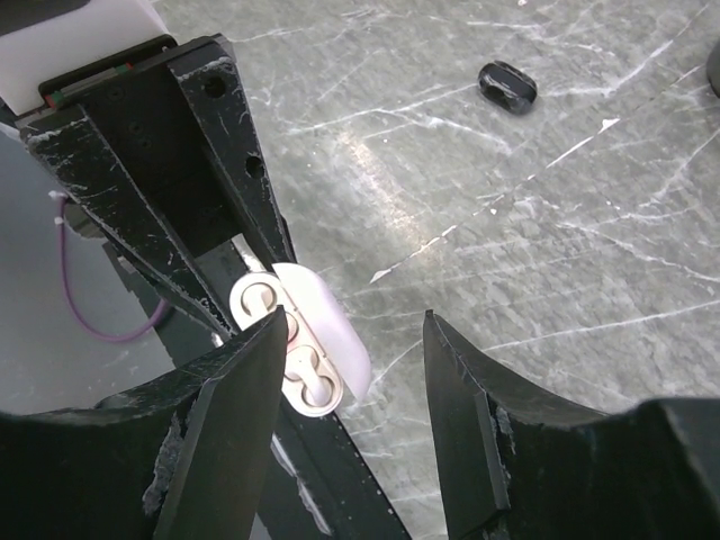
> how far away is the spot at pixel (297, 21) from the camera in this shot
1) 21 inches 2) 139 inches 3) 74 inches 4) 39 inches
1
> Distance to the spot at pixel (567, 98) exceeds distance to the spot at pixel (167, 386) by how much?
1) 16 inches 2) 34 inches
1
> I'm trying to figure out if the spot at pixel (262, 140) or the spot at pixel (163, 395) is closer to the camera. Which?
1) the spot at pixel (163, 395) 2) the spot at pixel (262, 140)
1
